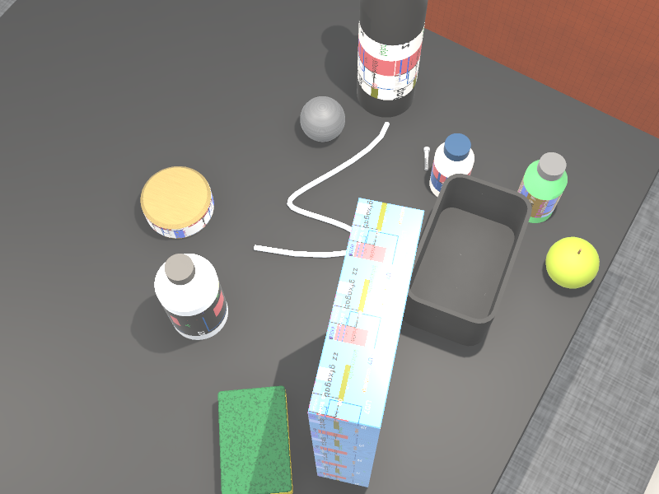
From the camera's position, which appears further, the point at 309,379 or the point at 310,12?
the point at 310,12

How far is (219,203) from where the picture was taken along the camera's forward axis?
1.049 meters

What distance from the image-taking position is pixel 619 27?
48.24 inches

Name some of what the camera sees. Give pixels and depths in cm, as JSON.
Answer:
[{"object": "box", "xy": [362, 340], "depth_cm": 65.8}]

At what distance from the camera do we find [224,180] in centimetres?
106.2

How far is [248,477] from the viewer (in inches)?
34.89

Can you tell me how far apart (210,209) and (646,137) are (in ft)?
1.836

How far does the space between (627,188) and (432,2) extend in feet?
1.722

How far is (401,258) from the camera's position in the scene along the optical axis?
686 mm

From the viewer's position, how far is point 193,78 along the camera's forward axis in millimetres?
1125

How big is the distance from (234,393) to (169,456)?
0.325 ft

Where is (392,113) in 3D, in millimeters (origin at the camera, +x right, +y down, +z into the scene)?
(81, -172, 1089)

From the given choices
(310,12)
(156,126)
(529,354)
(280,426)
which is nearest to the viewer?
(280,426)

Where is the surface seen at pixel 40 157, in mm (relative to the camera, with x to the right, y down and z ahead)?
(-368, -114, 1079)

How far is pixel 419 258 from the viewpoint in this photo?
3.150 feet

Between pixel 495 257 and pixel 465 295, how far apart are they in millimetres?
63

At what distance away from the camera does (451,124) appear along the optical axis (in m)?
1.092

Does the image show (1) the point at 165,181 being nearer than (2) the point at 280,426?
No
